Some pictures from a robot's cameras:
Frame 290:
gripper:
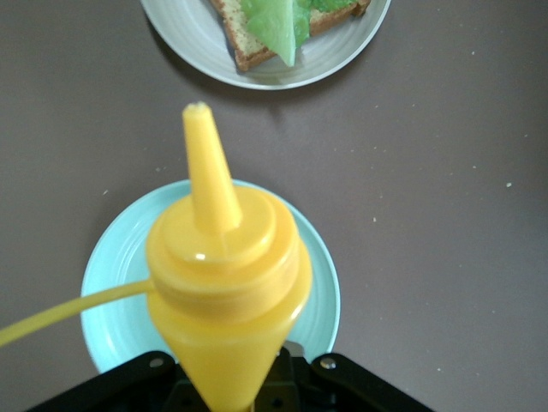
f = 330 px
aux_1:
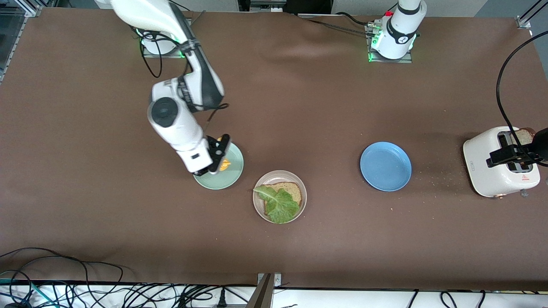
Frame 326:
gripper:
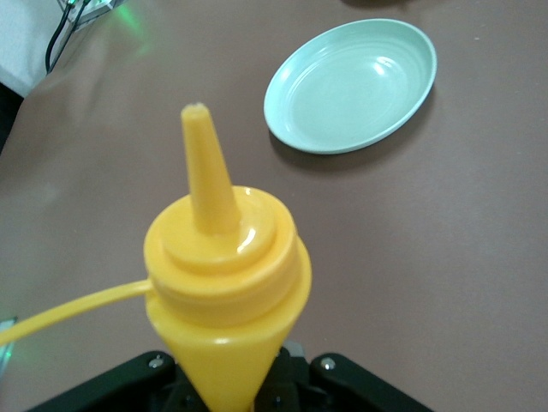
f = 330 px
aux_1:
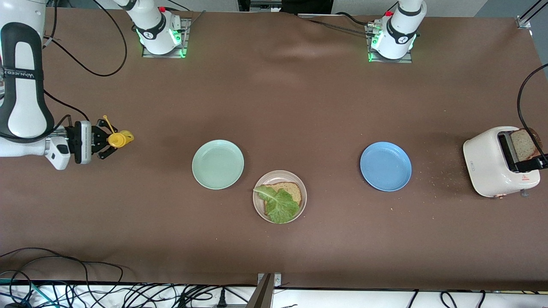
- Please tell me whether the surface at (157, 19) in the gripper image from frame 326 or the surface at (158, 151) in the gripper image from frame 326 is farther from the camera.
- The surface at (157, 19) in the gripper image from frame 326.
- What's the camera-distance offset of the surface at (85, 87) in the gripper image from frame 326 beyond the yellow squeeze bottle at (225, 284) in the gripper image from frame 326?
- 65.7 cm.
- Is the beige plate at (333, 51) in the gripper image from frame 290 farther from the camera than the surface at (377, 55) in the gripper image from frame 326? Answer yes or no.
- No.
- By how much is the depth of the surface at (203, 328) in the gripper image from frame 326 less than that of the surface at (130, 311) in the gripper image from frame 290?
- 18.2 cm.
